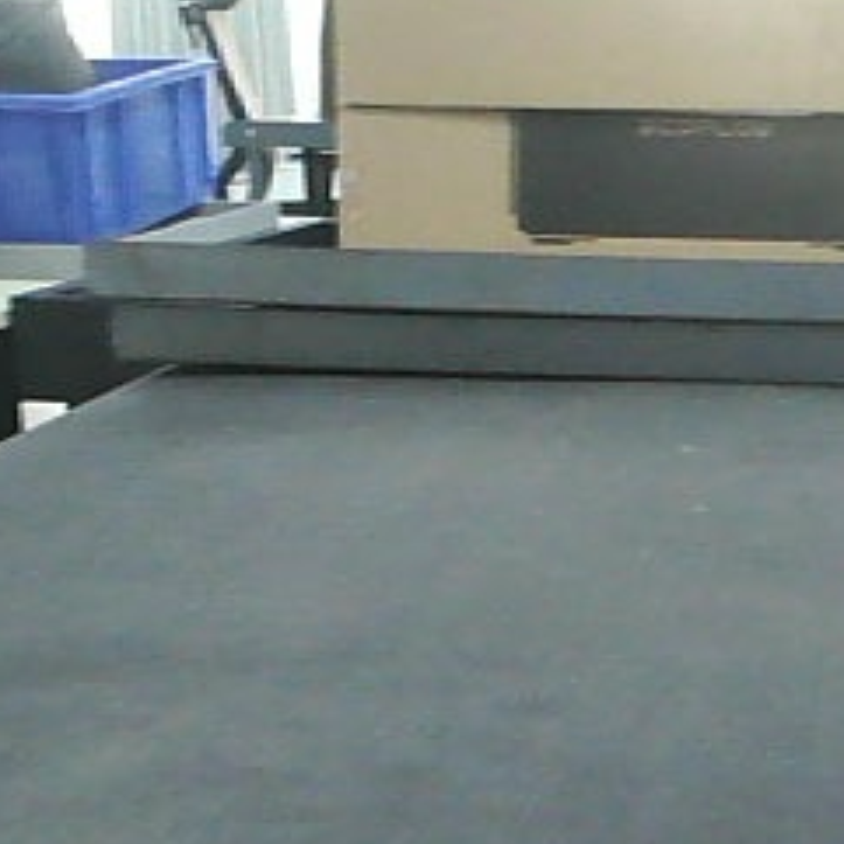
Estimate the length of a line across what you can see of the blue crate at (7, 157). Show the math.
True size ≈ 14.2 cm
Endpoints: (4, 97), (12, 241)
Size in the image = √((12 − 4)² + (241 − 97)²) = 144 px
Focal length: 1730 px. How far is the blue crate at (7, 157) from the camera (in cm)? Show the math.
Distance from the camera = focal length × true size ÷ size in the image = 1730 × 14.2 ÷ 144 = 170.6 cm
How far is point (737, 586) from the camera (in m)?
0.725
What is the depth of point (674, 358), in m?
1.102
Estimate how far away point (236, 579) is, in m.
0.742
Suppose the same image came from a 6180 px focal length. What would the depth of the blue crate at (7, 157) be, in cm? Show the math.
Distance from the camera = focal length × true size ÷ size in the image = 6180 × 14.2 ÷ 144 = 609.4 cm
